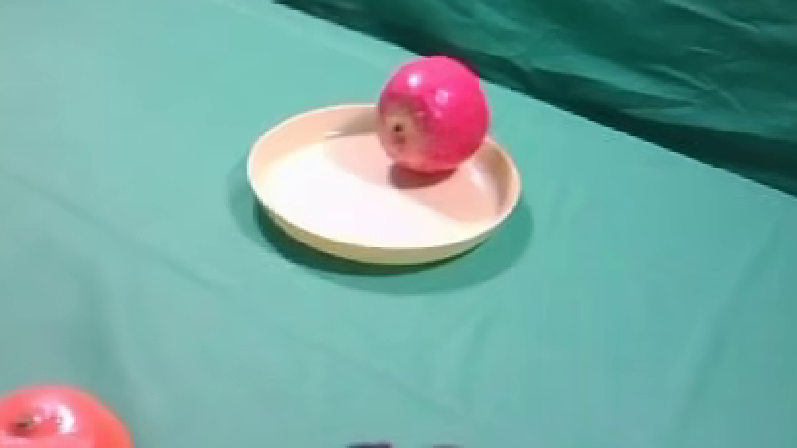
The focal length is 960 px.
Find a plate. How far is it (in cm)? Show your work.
Pixel: (326, 182)
Edges: (250, 152), (502, 222)
Size in the image = √((502 - 250)² + (222 - 152)²) = 262 px
Real size ≈ 18.0 cm
Depth = focal length × real size / size in the image = 960 × 18.0 / 262 = 66.0 cm
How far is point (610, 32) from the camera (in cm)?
78.1
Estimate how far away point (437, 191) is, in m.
0.67
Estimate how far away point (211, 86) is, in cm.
77.5
